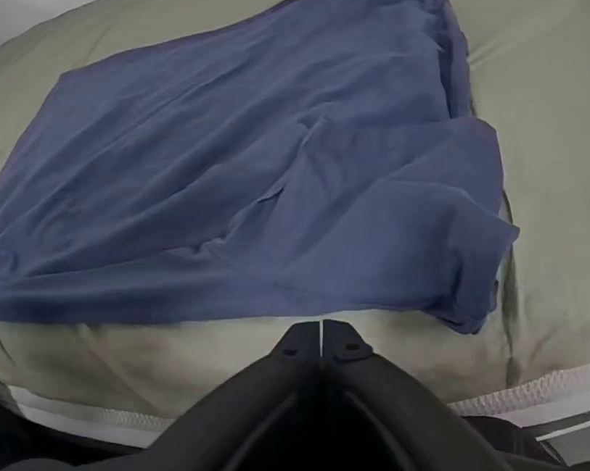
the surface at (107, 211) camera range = 14.5 inches
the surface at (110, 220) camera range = 14.1 inches
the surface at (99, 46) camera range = 28.0 inches
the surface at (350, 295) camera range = 9.9 inches
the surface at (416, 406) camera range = 2.9 inches
